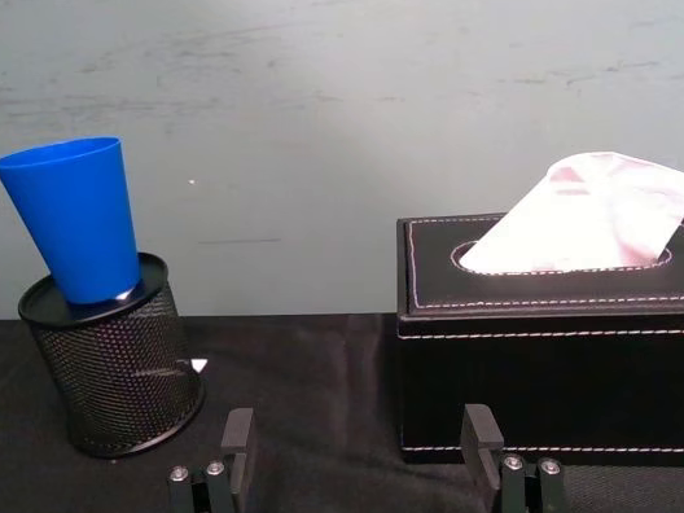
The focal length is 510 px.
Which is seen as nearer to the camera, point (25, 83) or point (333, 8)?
point (333, 8)

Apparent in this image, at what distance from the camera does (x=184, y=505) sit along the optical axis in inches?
5.04

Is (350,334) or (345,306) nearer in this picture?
(350,334)

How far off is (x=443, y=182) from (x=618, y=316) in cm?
42.1

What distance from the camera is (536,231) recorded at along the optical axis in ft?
0.907

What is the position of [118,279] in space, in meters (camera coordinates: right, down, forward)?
(-0.124, 0.013, 0.278)

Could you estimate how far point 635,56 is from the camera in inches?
21.59

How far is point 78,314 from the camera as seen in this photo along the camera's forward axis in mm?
264

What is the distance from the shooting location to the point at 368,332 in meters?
0.392

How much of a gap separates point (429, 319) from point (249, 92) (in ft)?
1.523

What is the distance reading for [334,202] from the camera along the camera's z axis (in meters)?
0.664

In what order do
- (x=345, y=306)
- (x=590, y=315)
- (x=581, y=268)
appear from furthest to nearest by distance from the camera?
1. (x=345, y=306)
2. (x=581, y=268)
3. (x=590, y=315)

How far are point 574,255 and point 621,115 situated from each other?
0.389m

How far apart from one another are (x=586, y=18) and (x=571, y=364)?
17.48 inches

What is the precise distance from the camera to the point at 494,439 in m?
0.150

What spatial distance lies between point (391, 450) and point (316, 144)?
430 millimetres

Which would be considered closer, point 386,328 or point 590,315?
point 590,315

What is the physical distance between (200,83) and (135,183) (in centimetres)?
17.1

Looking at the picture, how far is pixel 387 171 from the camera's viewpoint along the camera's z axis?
638 millimetres

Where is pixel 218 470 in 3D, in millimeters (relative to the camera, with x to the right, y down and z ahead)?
(-34, 59, 137)

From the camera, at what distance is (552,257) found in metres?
0.275

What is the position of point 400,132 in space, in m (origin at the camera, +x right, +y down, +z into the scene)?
(0.070, -0.148, 0.614)

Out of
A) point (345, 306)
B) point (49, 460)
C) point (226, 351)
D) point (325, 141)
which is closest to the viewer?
point (49, 460)
